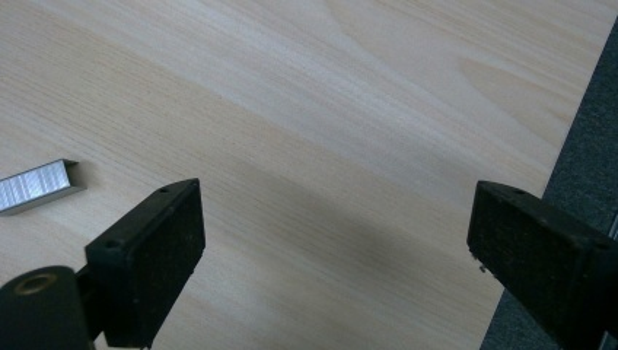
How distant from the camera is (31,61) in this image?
0.14 metres

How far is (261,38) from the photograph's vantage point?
0.471 ft

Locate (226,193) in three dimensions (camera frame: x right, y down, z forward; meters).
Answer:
(-0.035, 0.008, 0.136)

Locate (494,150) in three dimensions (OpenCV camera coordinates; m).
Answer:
(0.082, -0.010, 0.138)

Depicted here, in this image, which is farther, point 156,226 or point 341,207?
point 341,207

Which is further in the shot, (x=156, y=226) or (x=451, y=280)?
(x=451, y=280)

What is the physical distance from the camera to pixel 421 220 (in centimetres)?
13.5

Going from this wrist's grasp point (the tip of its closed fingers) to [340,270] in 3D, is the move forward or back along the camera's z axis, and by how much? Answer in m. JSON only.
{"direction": "forward", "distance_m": 0.020}

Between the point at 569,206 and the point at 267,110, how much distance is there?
853 millimetres

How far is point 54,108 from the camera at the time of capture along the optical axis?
13.9 centimetres

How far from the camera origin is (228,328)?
13.0 centimetres

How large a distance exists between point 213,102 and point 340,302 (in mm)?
102

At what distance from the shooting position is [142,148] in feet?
0.45

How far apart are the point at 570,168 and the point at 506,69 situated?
2.570 ft

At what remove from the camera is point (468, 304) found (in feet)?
0.43

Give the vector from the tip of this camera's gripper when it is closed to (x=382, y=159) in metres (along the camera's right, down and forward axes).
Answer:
(0.023, -0.013, 0.026)

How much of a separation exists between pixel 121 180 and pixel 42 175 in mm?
28

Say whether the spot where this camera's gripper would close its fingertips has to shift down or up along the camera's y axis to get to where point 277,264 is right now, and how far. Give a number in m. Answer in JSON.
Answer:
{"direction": "down", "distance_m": 0.031}

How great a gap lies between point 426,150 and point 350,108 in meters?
0.04

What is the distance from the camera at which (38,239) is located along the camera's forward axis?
132 mm

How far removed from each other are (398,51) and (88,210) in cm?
15.3

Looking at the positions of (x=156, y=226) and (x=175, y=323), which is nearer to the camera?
(x=156, y=226)

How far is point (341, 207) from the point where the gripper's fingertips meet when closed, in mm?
25

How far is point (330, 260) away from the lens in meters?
0.13

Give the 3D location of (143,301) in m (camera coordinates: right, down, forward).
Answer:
(-0.032, 0.025, 0.062)
